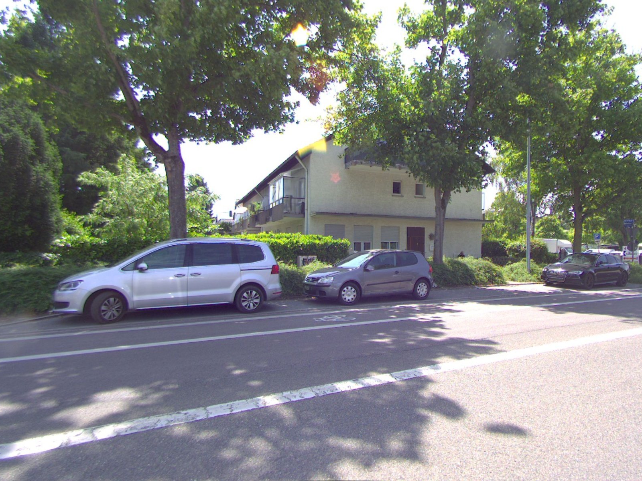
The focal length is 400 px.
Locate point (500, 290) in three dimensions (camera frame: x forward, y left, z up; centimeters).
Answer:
(1384, -649, -171)

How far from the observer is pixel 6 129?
501 inches

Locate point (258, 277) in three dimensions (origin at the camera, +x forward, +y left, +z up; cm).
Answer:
(952, 147, -84)

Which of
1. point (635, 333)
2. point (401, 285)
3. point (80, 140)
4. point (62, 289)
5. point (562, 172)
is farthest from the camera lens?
point (80, 140)

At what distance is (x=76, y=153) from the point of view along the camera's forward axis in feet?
77.7

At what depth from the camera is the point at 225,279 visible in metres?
9.18

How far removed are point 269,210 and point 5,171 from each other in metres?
14.7

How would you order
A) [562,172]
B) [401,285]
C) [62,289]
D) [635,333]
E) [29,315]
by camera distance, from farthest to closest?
[562,172]
[401,285]
[29,315]
[62,289]
[635,333]

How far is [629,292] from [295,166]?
674 inches

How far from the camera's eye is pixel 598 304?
9.89m

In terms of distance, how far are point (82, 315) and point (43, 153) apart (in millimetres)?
8355

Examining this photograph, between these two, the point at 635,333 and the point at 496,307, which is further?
the point at 496,307

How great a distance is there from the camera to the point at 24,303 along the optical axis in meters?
9.22

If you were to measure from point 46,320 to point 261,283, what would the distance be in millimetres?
4252

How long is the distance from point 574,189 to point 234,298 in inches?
774

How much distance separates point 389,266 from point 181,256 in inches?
223

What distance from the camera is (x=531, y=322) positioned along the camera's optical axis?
24.3ft

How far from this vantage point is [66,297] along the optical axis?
26.1 feet

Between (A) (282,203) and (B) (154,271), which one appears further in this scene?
(A) (282,203)

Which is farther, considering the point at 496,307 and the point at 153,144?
the point at 153,144

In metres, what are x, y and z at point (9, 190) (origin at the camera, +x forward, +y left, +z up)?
(12.65, 9.43, 1.47)

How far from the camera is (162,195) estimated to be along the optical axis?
45.7 ft

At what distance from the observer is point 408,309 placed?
369 inches
